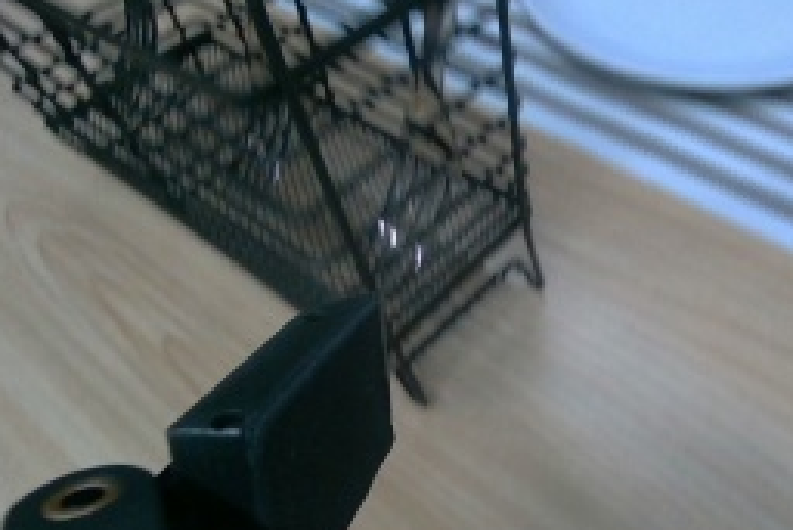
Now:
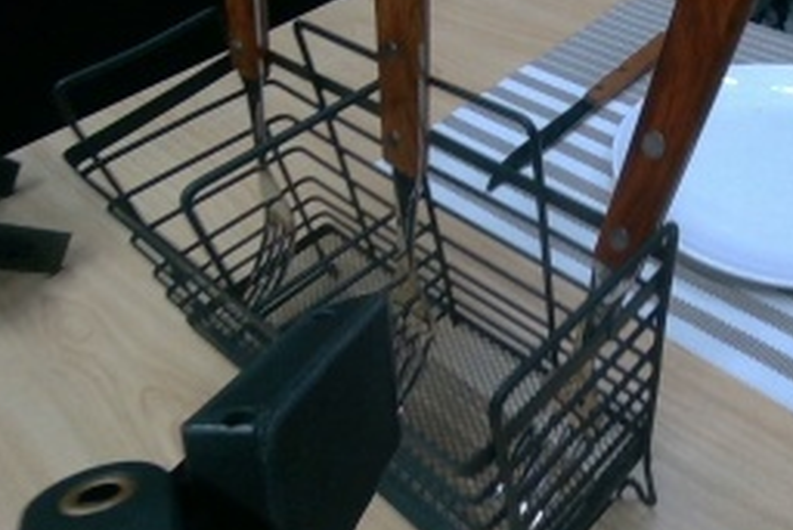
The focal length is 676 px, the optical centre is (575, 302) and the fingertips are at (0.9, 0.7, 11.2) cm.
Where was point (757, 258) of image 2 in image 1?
[660, 62]
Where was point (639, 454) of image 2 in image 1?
[513, 227]
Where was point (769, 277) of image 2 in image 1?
[669, 74]
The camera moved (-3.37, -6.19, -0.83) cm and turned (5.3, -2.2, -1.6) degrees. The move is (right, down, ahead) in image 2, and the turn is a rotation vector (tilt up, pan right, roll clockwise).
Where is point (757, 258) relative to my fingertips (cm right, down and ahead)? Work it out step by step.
Same point in image 1: (660, 62)
Lens distortion: small
Without the rotation = (660, 62) rotated by (-5.3, 2.2, 1.6) degrees = (689, 132)
Shift in y = 132 − 258 = -126 px
Pixels from centre = 132 − 302 = -170 px
Depth = (focal length × move down − pixels from centre × move ahead) ÷ shift = (676 × (-6.19) − (-170) × (-0.83)) ÷ (-126) = (-4184.44 − 141.1) ÷ (-126) = -4325.54 ÷ (-126) = 34.3 cm
Right of the camera = (x − centre x) × depth ÷ focal length = (757 − 575) × 34.3 ÷ 676 = 9.2 cm
Down from the camera = (y − centre y) × depth ÷ focal length = (258 − 302) × 34.3 ÷ 676 = -2.2 cm
Offset = (right, down, depth) − fingertips = (9.2, -2.2, 34.3) − (0.9, 0.7, 11.2) = (8.3, -2.9, 23.1) cm
Would closing now pinch that exact spot? no
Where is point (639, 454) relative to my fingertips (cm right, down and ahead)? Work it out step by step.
Same point in image 1: (513, 227)
Lens distortion: small
Without the rotation = (513, 227) rotated by (-5.3, 2.2, 1.6) degrees = (541, 289)
Shift in y = 289 − 454 = -165 px
Pixels from centre = 289 − 302 = -13 px
Depth = (focal length × move down − pixels from centre × move ahead) ÷ shift = (676 × (-6.19) − (-13) × (-0.83)) ÷ (-165) = (-4184.44 − 10.79) ÷ (-165) = -4195.23 ÷ (-165) = 25.4 cm
Right of the camera = (x − centre x) × depth ÷ focal length = (639 − 575) × 25.4 ÷ 676 = 2.4 cm
Down from the camera = (y − centre y) × depth ÷ focal length = (454 − 302) × 25.4 ÷ 676 = 5.7 cm
Offset = (right, down, depth) − fingertips = (2.4, 5.7, 25.4) − (0.9, 0.7, 11.2) = (1.5, 5.0, 14.2) cm
Would closing now pinch that exact spot? no
